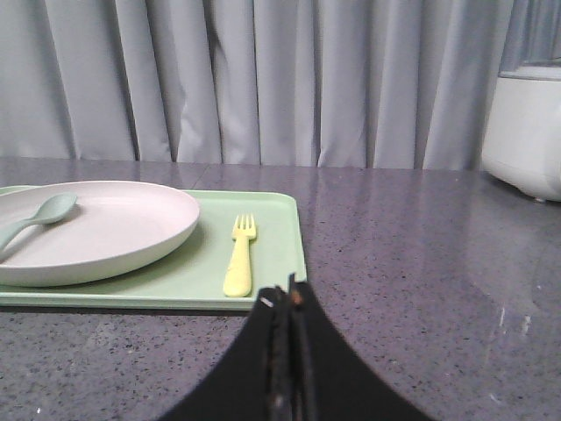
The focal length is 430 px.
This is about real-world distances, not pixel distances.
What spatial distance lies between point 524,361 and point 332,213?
279 millimetres

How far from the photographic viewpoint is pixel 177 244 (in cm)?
37.5

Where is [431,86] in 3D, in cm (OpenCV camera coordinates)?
(25.4, -18.7, 71.5)

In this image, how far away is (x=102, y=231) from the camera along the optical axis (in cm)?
44.9

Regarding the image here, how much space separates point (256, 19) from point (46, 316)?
54.2cm

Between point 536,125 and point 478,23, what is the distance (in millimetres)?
214

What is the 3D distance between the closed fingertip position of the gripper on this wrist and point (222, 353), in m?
0.172

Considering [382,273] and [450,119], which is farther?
[450,119]

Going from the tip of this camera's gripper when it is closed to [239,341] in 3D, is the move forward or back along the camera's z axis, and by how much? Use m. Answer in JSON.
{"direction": "back", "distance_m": 0.032}

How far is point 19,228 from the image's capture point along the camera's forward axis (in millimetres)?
404

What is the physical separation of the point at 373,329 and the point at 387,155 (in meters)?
0.495

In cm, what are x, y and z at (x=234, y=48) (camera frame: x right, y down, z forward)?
(-7.0, -24.6, 70.3)

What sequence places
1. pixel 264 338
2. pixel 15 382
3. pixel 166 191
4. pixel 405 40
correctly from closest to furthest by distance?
1. pixel 264 338
2. pixel 15 382
3. pixel 166 191
4. pixel 405 40

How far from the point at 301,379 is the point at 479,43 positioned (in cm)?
74.7

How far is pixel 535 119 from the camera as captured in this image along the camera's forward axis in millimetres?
556

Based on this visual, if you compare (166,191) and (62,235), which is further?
(166,191)

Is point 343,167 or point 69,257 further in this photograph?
point 343,167

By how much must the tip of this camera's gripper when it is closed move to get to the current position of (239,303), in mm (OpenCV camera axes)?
(-30, 41, 192)

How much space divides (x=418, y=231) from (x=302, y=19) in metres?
0.398

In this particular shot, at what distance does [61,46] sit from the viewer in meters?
0.692

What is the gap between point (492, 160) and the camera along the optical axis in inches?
25.27

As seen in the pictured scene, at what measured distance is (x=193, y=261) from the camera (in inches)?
15.29

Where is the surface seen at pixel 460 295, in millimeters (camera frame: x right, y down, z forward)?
(147, 76, 348)

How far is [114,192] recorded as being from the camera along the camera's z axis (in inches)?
20.49

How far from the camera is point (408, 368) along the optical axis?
263 millimetres

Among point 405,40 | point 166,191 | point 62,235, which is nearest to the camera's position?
point 62,235

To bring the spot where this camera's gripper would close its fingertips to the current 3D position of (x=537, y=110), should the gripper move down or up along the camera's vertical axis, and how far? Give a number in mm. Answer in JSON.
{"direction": "up", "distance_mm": 146}
